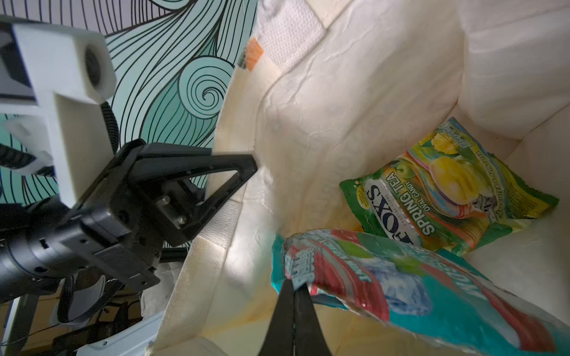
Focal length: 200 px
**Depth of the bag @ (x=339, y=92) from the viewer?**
Roughly 16 centimeters.

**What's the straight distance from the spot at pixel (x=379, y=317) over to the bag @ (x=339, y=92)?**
Looks like 14 centimeters.

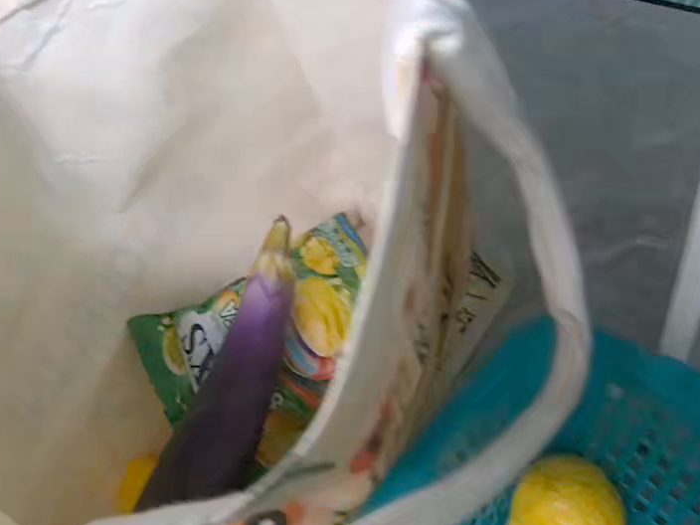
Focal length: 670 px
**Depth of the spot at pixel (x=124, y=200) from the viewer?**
Roughly 38 centimeters.

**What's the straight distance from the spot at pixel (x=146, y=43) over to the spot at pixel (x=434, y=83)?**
Looks like 19 centimeters.

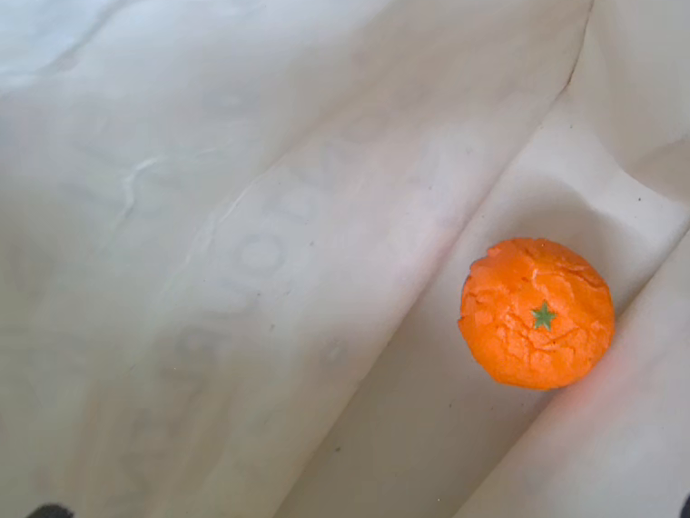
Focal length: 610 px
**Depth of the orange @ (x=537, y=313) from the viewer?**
Roughly 27 centimeters.

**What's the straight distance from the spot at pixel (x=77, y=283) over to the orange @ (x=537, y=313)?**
Looks like 19 centimeters.

